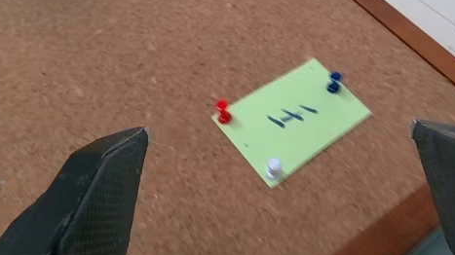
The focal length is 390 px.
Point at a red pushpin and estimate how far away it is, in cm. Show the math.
Location: (222, 111)
Opposite edges: (219, 99), (226, 124)
Size in the image = √((226 - 219)² + (124 - 99)²) = 26 px
True size ≈ 1.3 cm
Depth = focal length × true size / size in the image = 390 × 1.3 / 26 = 19.5 cm
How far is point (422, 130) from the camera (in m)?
0.097
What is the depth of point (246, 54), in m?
0.234
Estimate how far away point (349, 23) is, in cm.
25.6
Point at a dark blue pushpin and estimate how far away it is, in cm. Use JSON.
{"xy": [334, 83], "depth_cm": 21.7}
